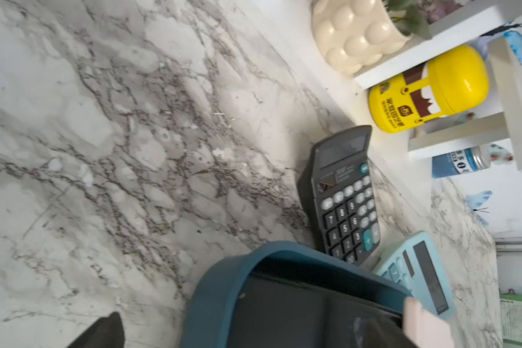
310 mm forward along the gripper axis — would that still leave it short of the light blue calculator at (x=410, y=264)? nope
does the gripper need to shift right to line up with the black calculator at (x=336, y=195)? yep
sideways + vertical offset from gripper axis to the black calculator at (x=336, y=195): right by 100 mm, down by 72 mm
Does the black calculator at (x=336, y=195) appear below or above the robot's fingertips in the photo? above
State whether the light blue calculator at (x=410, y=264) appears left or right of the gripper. right
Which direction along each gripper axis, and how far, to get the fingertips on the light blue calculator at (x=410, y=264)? right by 213 mm, down by 177 mm, forward by 211 mm
